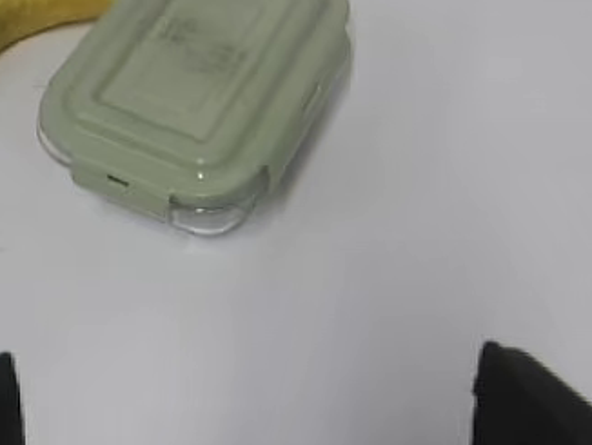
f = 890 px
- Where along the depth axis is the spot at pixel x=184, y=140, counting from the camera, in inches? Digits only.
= 13.8
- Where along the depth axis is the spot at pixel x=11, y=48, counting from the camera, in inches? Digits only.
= 17.6
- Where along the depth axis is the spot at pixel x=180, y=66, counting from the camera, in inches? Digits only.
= 14.7
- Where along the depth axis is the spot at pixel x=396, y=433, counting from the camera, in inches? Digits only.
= 13.9
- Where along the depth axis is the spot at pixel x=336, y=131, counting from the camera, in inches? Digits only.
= 16.9
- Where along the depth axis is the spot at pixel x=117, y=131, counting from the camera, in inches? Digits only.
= 13.8
